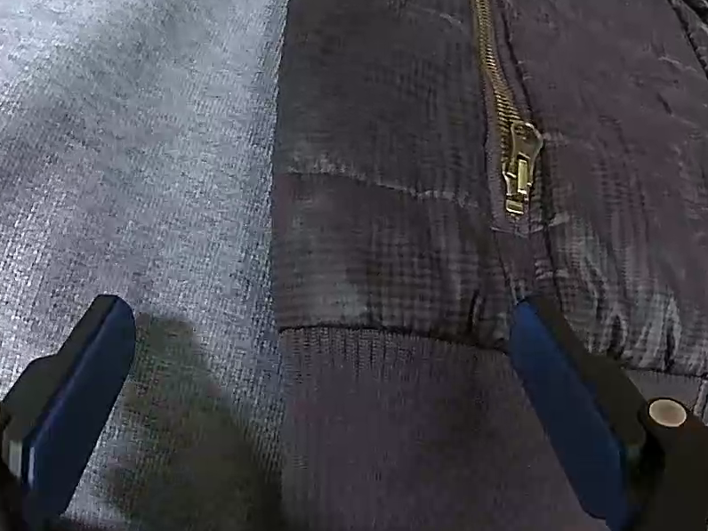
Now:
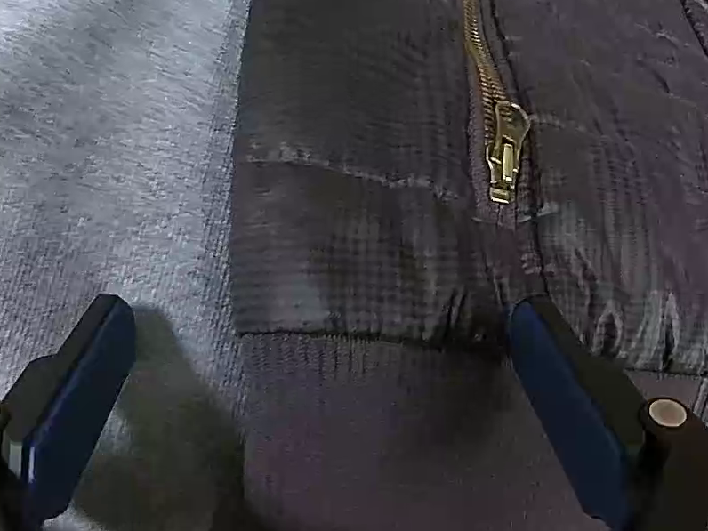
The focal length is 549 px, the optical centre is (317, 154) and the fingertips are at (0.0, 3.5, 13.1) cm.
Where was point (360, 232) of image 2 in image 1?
[392, 237]
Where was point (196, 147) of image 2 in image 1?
[235, 159]
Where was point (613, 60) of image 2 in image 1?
[617, 82]
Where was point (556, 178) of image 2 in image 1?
[567, 191]
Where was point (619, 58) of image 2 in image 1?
[623, 80]
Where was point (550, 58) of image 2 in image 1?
[559, 80]
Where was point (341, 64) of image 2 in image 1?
[370, 85]
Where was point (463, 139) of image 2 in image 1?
[481, 155]
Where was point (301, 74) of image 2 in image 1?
[334, 93]
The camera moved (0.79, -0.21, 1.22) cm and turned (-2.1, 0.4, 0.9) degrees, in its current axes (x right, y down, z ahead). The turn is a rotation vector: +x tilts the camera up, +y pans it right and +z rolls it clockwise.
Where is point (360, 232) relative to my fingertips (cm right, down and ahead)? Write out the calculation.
Match in image 1: (392, 237)
Lens distortion: small
With the camera's turn undone = (392, 237) rotated by (2.1, -0.4, -0.9) degrees = (389, 215)
Parallax in x = 389 - 360 = 29 px
Pixels from centre = 389 - 317 = 72 px
Depth = (focal length * move right - pixels from centre * move ahead) / parallax = (549 * 0.79 - 72 * 1.22) / 29 = (433.71 - 87.84) / 29 = 345.87 / 29 = 11.9 cm
Right of the camera = (x - centre x) * depth / focal length = (360 - 317) * 11.9 / 549 = 0.9 cm
Down from the camera = (y - centre y) * depth / focal length = (232 - 154) * 11.9 / 549 = 1.7 cm
From the fingertips = (right, down, depth) - fingertips = (0.9, 1.7, 11.9) - (0.0, 3.5, 13.1) = (0.9, -1.8, -1.2) cm
Would the fingertips close on that exact spot? no
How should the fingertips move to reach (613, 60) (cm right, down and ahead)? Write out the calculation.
Match in image 1: (617, 82)
Lens distortion: too large to triangulate
Depth ~ 19.5 cm
Right of the camera ~ 11.9 cm
Down from the camera ~ -3.8 cm
From the fingertips = (right, down, depth) - fingertips = (11.9, -3.8, 19.5) - (0.0, 3.5, 13.1) = (11.9, -7.3, 6.4) cm
Would the fingertips close on that exact spot? no
